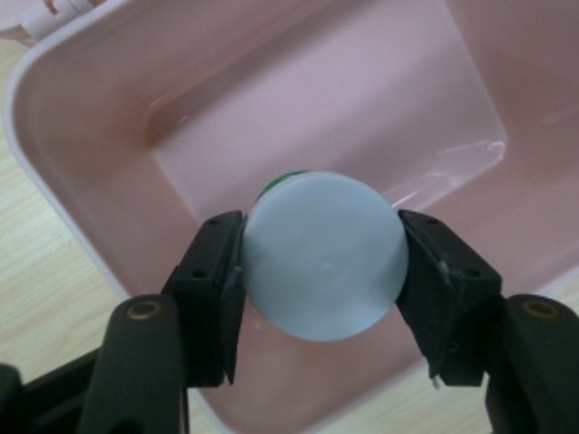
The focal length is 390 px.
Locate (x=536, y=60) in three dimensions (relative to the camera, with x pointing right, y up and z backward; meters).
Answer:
(0.131, 0.083, -0.209)

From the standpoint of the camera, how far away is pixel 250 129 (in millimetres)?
244

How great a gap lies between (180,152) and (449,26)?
0.185m

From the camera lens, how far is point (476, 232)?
215 millimetres

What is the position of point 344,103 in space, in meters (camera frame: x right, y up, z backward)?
(0.034, 0.071, -0.247)

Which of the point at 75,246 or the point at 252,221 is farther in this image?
the point at 75,246

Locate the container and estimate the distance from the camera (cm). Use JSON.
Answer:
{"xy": [324, 254], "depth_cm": 9.2}

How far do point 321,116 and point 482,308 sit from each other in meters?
0.191

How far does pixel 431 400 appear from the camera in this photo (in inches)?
11.69

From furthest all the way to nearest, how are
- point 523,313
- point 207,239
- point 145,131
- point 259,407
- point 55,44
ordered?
1. point 145,131
2. point 259,407
3. point 55,44
4. point 207,239
5. point 523,313

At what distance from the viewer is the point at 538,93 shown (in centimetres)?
21.9

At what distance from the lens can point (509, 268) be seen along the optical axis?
168 millimetres

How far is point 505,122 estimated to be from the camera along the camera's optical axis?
0.834 feet

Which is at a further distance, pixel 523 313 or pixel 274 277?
pixel 274 277

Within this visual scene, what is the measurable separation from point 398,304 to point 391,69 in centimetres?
18.8

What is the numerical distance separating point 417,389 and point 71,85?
29.2 centimetres

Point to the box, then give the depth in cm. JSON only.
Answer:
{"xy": [406, 118], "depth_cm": 25.2}

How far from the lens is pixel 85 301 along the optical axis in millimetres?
255

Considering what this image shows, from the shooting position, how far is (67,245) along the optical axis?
24.7cm
